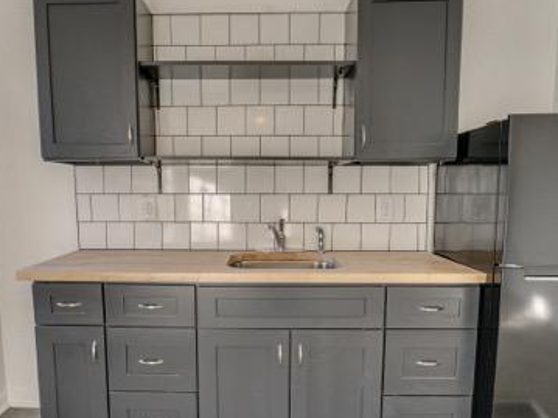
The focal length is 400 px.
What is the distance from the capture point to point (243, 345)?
1.73 metres

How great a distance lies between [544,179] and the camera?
5.27ft

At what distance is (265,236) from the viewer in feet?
7.55

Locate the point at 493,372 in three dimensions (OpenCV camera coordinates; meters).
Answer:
(0.87, 0.67, 1.68)

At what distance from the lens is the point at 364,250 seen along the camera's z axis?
7.63ft

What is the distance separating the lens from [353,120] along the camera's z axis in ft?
6.55

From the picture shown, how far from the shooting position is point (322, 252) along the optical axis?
225 centimetres

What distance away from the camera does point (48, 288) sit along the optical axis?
5.55 ft

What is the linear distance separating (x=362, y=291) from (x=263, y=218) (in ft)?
2.54

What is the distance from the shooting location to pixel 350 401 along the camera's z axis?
177 centimetres

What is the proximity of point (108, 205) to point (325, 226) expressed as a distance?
1252 millimetres

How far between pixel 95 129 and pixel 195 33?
2.56 feet

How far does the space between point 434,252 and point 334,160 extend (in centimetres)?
78

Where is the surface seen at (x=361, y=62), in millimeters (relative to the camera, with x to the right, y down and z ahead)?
(376, -676, 1955)

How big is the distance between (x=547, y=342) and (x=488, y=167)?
742 mm

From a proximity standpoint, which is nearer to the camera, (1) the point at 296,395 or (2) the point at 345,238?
(1) the point at 296,395

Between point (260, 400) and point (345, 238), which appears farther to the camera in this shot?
point (345, 238)

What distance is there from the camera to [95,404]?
1.72 metres

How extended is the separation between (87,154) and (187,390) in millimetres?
1215

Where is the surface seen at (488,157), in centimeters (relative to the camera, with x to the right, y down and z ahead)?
(86, -21, 175)
